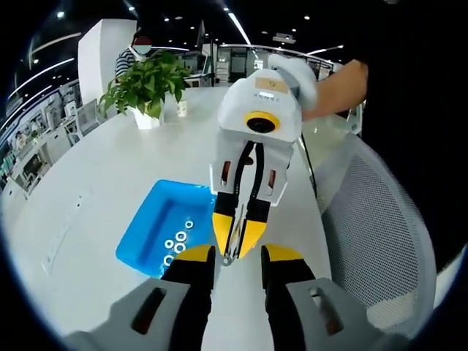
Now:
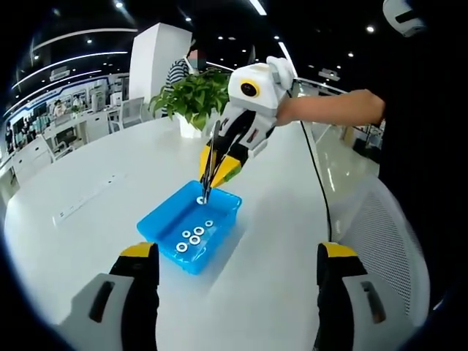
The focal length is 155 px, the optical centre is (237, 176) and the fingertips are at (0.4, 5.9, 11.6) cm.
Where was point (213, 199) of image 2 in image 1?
[187, 196]
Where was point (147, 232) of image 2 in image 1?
[128, 256]
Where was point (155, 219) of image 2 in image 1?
[132, 237]
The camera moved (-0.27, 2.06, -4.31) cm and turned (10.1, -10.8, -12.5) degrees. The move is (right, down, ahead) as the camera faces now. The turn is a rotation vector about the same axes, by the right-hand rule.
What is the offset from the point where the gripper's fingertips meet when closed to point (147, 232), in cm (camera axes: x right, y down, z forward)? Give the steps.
Match in image 1: (128, 256)
Lens distortion: too large to triangulate
Estimated depth ≈ 22.1 cm
Right of the camera ≈ -15.4 cm
Down from the camera ≈ 9.8 cm
Offset = (right, down, depth) - fingertips = (-15.4, 9.8, 22.1) - (0.4, 5.9, 11.6) = (-15.8, 3.9, 10.5) cm
Is that point where the fingertips would close? no
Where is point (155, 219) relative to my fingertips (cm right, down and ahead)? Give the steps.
Match in image 1: (132, 237)
Lens distortion: too large to triangulate
Estimated depth ≈ 24.0 cm
Right of the camera ≈ -14.5 cm
Down from the camera ≈ 7.6 cm
Offset = (right, down, depth) - fingertips = (-14.5, 7.6, 24.0) - (0.4, 5.9, 11.6) = (-14.9, 1.7, 12.4) cm
Is that point where the fingertips would close? no
